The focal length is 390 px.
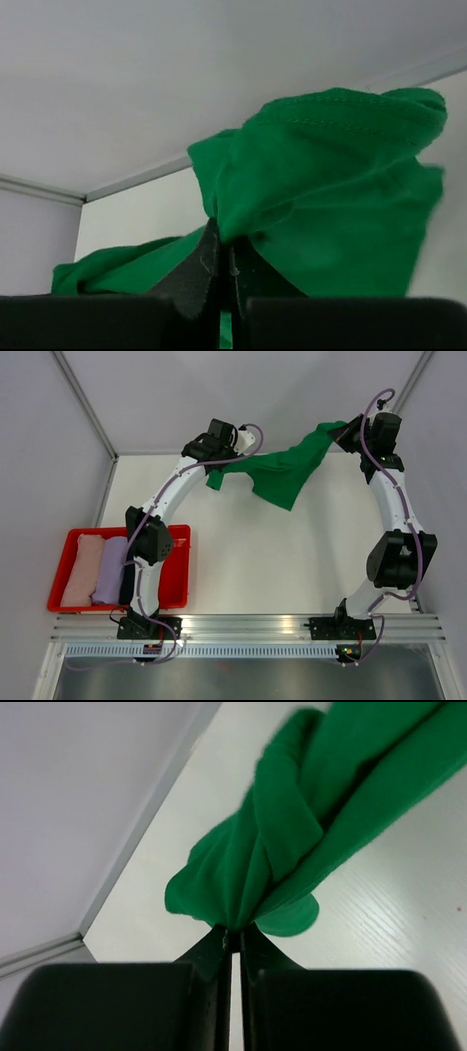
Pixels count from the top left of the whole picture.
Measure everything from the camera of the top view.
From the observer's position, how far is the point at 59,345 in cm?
3.2

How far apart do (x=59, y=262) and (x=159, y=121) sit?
0.56 metres

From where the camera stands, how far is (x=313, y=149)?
148 mm

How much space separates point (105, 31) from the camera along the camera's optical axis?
0.42 metres

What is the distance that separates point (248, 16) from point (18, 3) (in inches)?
9.21

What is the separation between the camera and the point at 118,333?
3.2cm

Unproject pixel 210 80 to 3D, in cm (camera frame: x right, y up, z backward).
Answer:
(-3.0, 12.1, -49.4)

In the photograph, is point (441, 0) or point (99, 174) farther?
point (99, 174)

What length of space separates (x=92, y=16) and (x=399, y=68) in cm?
35.0

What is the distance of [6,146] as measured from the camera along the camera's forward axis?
71.5 centimetres

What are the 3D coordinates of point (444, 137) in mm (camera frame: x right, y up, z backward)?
(224, 40, -408)

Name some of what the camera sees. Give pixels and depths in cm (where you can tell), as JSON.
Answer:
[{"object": "green t-shirt", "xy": [330, 194]}, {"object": "grey wall", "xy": [114, 37], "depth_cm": 42.5}]

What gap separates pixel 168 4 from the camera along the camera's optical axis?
0.38 meters

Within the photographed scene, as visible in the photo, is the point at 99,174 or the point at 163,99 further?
the point at 99,174

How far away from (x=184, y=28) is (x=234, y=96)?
14.1 centimetres

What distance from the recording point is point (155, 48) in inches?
17.42

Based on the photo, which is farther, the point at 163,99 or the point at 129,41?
the point at 163,99

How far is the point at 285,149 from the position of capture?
14.5 cm
